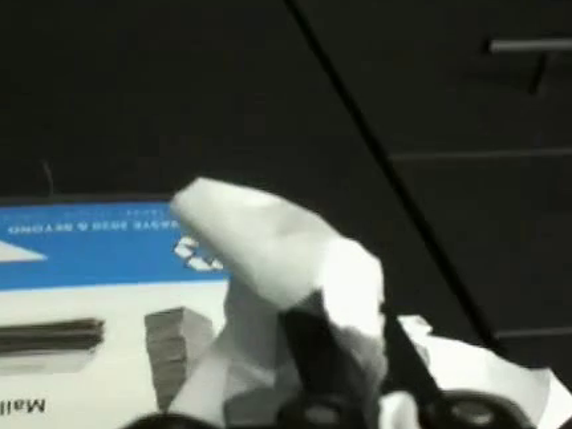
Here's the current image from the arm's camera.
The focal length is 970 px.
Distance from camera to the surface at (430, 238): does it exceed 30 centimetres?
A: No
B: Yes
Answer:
B
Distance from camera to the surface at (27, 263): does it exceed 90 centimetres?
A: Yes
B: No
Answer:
B
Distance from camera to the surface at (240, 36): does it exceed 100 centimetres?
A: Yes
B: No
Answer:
B
